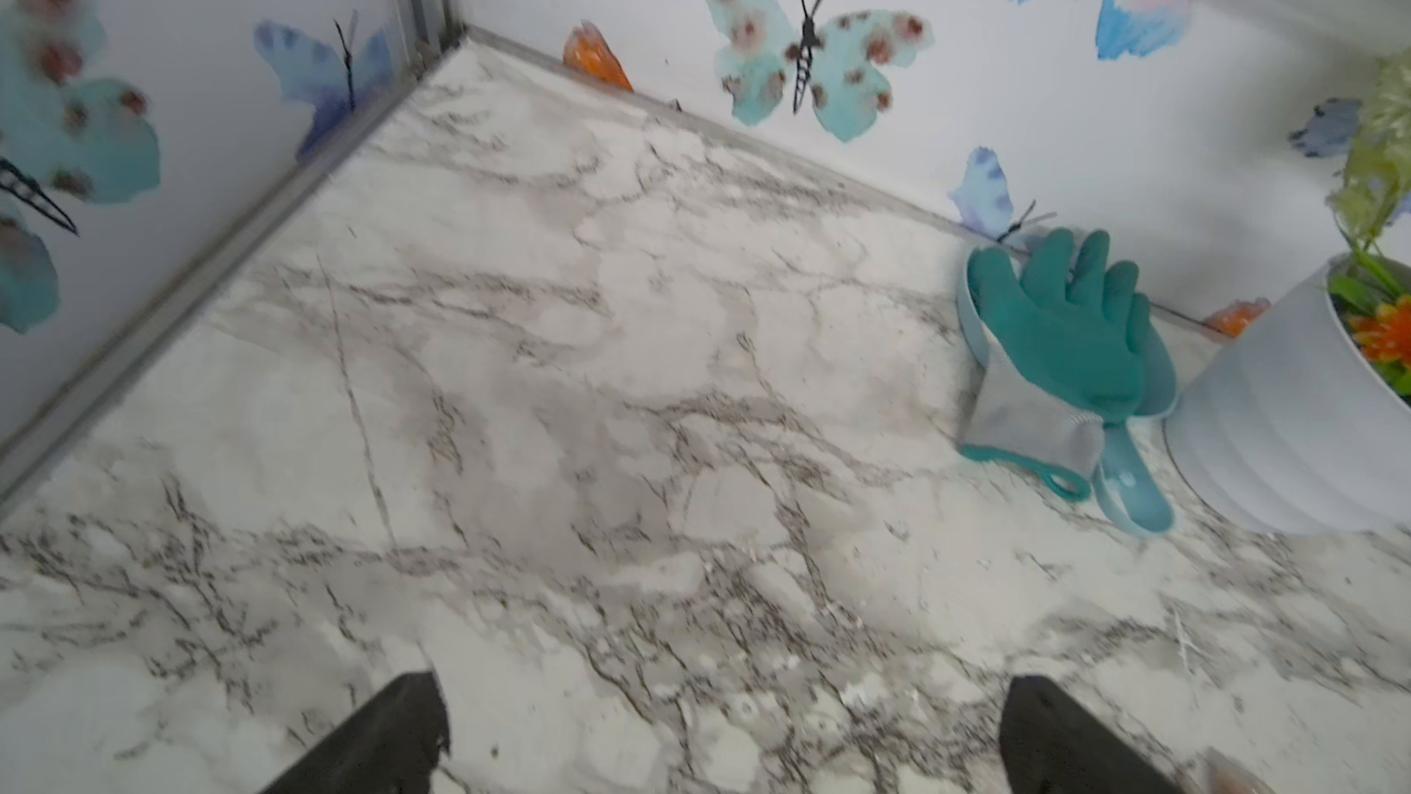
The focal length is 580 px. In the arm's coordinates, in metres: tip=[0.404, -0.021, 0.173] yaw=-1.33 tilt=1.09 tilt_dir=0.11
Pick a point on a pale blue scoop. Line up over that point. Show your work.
Pale blue scoop: at (1133, 492)
Where the gripper would land: (614, 753)
Gap right in the image ≈ 0.248 m
Gap up in the image ≈ 0.105 m
Image right, in the arm's axes = (cos(yaw), sin(yaw)) = (cos(-1.33), sin(-1.33)) = (0.238, -0.971)
Image up, in the arm's axes = (-sin(yaw), cos(yaw)) = (0.971, 0.238)
Move = gap right × image right + gap up × image up = 0.248 × (0.238, -0.971) + 0.105 × (0.971, 0.238) = (0.161, -0.216) m
New position = tip + move = (0.404, -0.021) + (0.161, -0.216) = (0.565, -0.237) m
Length of the move = √(0.161² + (-0.216)²) = 0.269 m
Lined up to begin with (within 0.02 m)? 0.269 ≥ 0.02, so no
